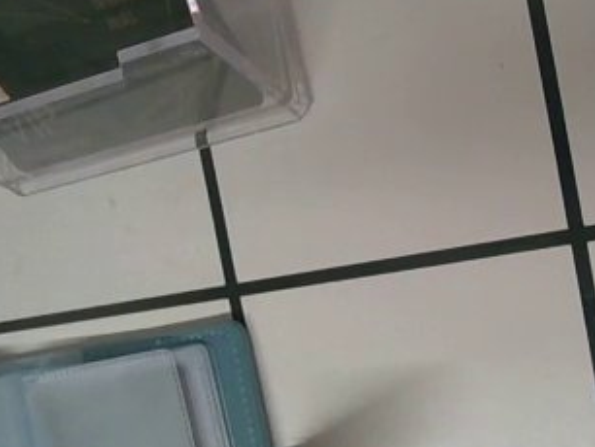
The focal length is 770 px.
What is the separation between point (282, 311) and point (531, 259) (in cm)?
7.3

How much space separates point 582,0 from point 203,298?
134 millimetres

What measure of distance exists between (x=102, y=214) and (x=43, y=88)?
0.144 feet

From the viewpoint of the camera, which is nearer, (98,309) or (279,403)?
(279,403)

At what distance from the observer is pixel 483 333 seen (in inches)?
7.81

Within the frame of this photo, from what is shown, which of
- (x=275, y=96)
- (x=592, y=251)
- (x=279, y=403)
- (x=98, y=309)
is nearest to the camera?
(x=592, y=251)

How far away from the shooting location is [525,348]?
0.194 m

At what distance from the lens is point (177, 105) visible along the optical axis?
0.215m

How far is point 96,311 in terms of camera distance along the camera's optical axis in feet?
0.821

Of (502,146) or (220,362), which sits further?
(220,362)

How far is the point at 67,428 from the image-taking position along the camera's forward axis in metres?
0.245

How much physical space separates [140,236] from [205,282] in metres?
0.025

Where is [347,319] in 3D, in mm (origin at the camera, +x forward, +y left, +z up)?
(214, -14, -27)

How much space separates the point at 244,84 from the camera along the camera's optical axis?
201 millimetres

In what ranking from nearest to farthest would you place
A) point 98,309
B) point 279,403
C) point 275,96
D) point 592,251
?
1. point 592,251
2. point 275,96
3. point 279,403
4. point 98,309

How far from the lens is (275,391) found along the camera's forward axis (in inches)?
8.89

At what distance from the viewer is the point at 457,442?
20.4 cm

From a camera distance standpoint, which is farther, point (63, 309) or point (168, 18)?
point (63, 309)

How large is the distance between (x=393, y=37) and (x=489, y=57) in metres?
0.026

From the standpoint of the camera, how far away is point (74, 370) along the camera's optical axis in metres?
0.244

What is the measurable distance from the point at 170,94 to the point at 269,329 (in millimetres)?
71

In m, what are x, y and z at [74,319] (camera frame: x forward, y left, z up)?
(0.254, 0.070, -0.031)

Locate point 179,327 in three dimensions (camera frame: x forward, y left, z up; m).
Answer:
(0.237, 0.035, -0.031)
